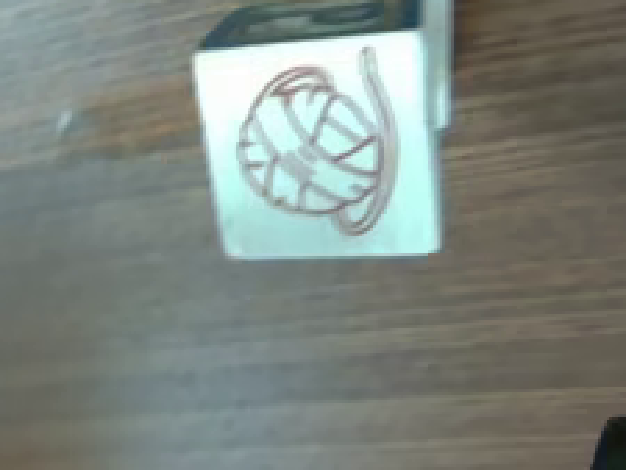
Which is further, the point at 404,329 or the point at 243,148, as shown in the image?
the point at 404,329

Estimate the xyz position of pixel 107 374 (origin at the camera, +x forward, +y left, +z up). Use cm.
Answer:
(24.9, 5.7, -3.8)

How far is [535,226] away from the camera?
216 millimetres

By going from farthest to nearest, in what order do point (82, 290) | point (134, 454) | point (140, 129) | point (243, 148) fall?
point (134, 454)
point (82, 290)
point (140, 129)
point (243, 148)

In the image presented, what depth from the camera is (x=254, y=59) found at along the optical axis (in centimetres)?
11.5

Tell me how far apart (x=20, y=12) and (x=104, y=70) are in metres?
0.03

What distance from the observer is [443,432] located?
241mm

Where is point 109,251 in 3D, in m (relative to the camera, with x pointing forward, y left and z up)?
(0.233, 0.053, -0.005)

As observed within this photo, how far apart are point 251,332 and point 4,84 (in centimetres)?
8.9

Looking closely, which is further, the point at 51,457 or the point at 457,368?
the point at 51,457

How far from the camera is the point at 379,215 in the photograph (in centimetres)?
12.2

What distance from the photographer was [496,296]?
0.22 m

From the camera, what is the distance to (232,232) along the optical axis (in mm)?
126

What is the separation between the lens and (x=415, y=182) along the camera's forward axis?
4.73 inches

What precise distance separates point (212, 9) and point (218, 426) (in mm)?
114

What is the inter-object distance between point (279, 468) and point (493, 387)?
6.1cm

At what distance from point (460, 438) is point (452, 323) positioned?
0.03 metres

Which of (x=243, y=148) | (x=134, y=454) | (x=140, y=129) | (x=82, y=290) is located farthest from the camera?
(x=134, y=454)

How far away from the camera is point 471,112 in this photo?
20.6 cm

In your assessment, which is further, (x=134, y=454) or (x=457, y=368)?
(x=134, y=454)

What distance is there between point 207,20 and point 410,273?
3.03 inches

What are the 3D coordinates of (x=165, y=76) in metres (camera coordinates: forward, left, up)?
(0.211, 0.035, 0.038)

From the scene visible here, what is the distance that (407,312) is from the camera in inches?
9.00
